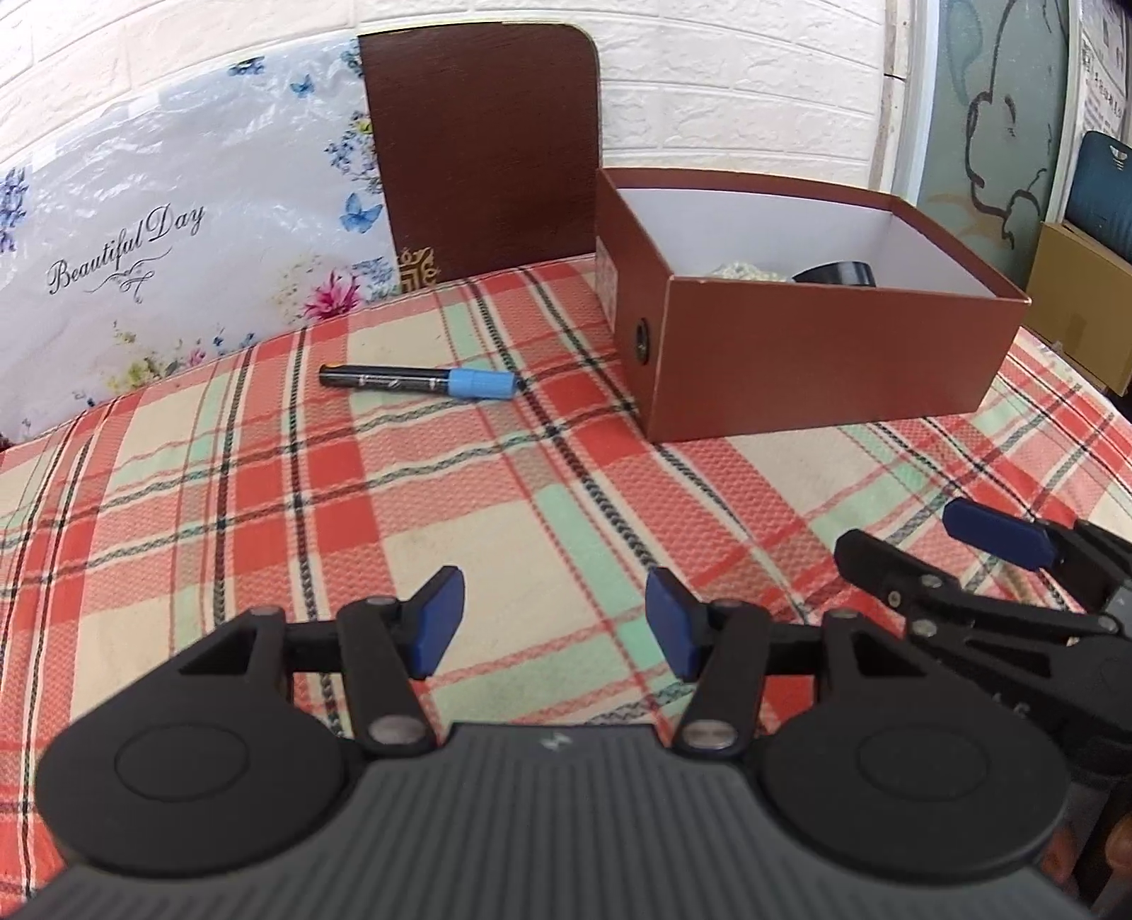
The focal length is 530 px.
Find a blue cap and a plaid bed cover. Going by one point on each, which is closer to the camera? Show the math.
Blue cap: at (465, 384), depth ≈ 31.8 cm
Plaid bed cover: at (218, 490), depth ≈ 26.9 cm
Compare the depths: 26.9 < 31.8
Answer: plaid bed cover
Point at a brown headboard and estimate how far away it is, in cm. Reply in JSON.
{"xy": [485, 113], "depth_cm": 37.6}
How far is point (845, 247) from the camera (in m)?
0.39
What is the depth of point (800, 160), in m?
0.54
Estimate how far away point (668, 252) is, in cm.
38.5
